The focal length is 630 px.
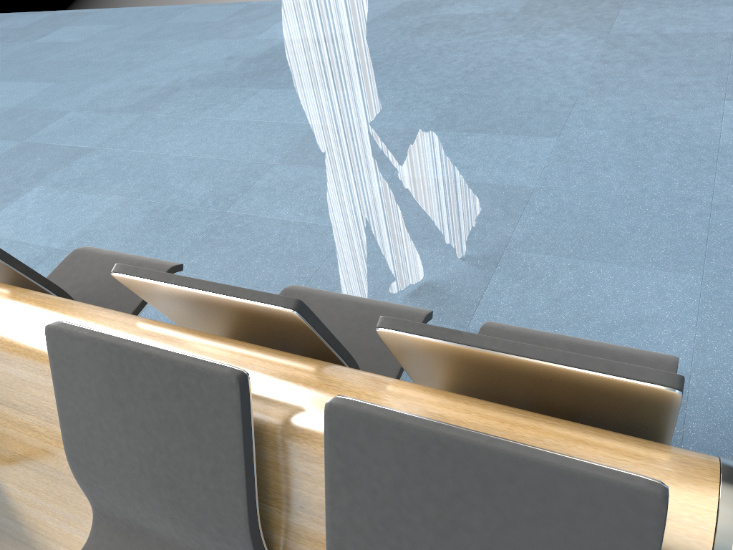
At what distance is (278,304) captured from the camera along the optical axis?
1198 millimetres

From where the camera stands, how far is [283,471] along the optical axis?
3.82ft

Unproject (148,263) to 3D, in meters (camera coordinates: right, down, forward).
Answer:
(-0.78, -0.04, 2.28)

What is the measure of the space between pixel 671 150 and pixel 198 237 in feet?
7.61

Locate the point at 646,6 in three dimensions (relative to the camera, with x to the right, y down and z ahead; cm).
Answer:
(201, -193, 456)

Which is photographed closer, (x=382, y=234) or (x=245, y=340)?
(x=245, y=340)

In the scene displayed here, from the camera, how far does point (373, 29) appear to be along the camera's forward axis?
5216 millimetres

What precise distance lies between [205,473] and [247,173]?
2627 mm

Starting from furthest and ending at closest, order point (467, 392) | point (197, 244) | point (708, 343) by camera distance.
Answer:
point (197, 244) > point (708, 343) > point (467, 392)

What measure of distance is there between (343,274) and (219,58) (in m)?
3.69

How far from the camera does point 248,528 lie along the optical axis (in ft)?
3.78

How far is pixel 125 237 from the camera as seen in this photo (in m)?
3.26

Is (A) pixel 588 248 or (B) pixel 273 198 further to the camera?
(B) pixel 273 198

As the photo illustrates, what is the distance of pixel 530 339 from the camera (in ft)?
5.47

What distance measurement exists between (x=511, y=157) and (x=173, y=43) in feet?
13.1

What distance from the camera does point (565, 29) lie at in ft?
14.7

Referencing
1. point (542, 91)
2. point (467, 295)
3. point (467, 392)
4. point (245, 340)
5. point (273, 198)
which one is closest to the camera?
point (467, 392)

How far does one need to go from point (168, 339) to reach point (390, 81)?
3325mm

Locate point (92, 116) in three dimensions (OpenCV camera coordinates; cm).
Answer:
(-204, -118, 474)

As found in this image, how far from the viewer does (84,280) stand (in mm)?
2282

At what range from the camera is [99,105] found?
490 centimetres

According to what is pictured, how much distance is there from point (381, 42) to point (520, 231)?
2.78 m

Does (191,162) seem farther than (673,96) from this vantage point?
Yes
